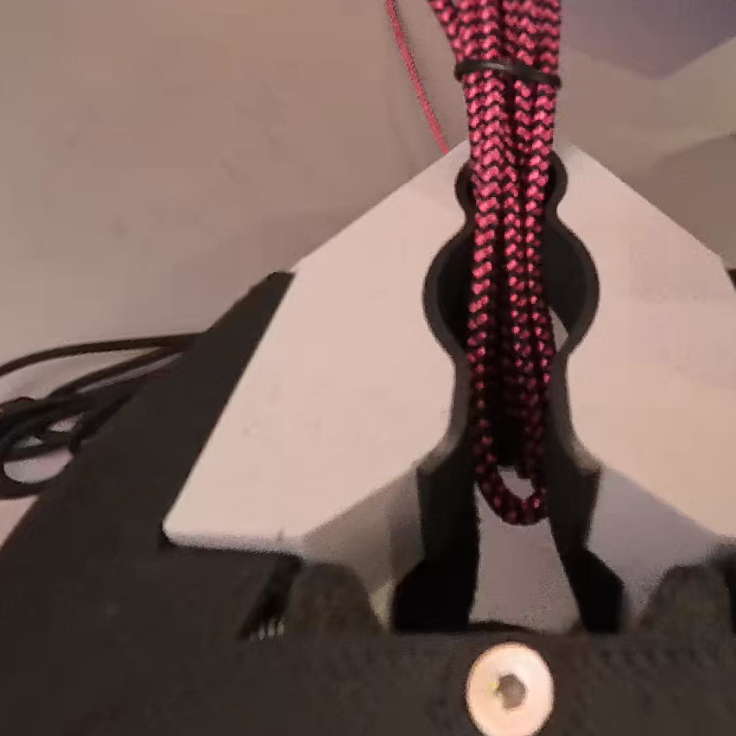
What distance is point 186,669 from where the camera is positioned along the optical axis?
61 mm

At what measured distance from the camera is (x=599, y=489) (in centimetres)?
7.0

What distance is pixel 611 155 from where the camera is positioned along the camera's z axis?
0.967 ft

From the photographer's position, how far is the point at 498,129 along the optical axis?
0.10 metres

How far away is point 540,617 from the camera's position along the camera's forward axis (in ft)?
0.91

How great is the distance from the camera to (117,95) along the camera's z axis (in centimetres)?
30.6

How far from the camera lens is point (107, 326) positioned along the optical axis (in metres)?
0.30

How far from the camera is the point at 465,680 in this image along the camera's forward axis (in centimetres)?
5.6

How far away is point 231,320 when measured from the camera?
0.306 feet
